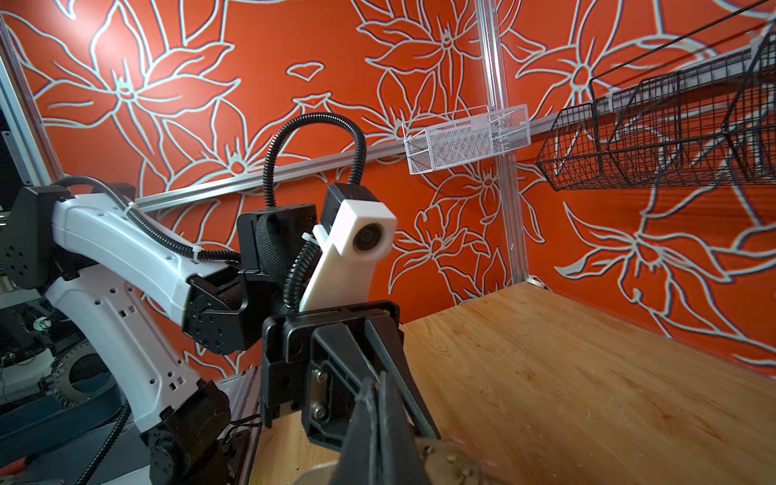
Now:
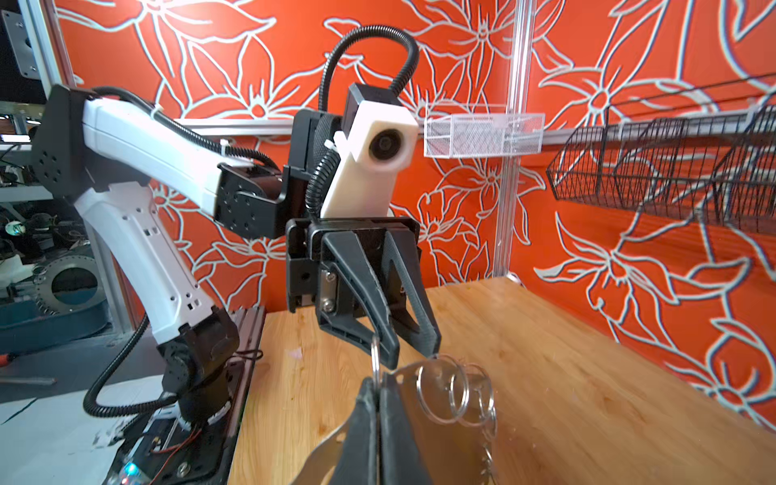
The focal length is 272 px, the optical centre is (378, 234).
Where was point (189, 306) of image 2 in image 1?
[172, 386]
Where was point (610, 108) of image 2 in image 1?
[594, 81]
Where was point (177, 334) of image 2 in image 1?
[159, 420]
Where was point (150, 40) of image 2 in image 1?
[128, 126]
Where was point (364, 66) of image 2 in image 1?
[333, 102]
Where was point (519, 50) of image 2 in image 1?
[488, 48]
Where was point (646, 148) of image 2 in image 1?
[644, 114]
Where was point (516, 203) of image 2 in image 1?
[520, 201]
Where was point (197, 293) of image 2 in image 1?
[181, 370]
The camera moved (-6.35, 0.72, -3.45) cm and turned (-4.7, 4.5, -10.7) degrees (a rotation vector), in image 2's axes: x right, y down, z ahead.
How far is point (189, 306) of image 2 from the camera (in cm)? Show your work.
Same point in image 1: (172, 386)
Lens distortion: small, but non-square pixels can throw off triangulation
Depth by eye ~ 36.9 cm
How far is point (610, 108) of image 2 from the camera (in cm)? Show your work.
Same point in image 1: (594, 81)
Lens distortion: small, but non-square pixels can throw off triangulation
Depth by eye ~ 55.8 cm
